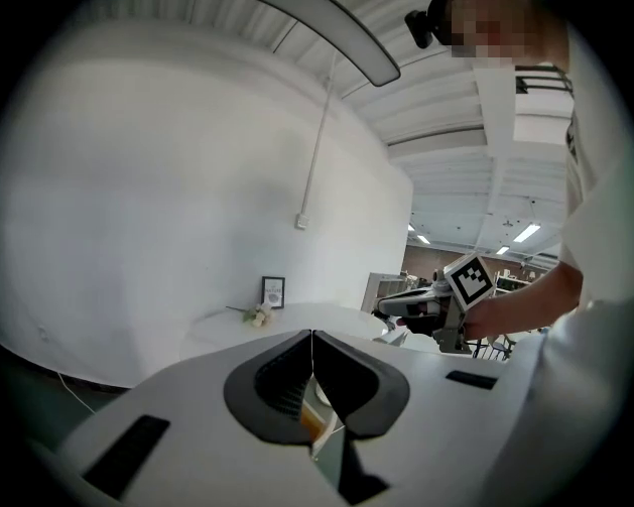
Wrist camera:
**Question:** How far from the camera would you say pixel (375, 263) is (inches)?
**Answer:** 67 in

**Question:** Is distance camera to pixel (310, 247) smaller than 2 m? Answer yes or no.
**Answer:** Yes

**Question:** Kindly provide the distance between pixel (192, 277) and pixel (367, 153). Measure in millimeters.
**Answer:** 1753 mm

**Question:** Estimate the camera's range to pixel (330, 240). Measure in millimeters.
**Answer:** 1199 mm

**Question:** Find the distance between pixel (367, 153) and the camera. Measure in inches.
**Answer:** 53 in

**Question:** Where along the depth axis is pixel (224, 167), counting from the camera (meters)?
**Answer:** 0.66 m

